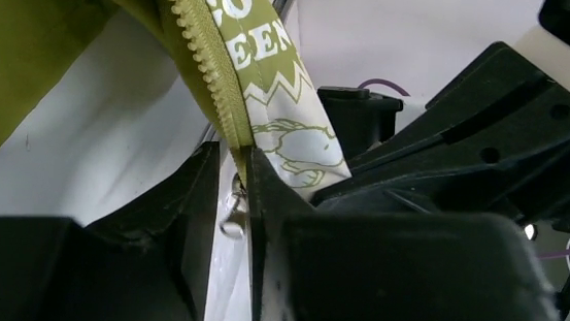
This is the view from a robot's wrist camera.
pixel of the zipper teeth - column 183, row 12
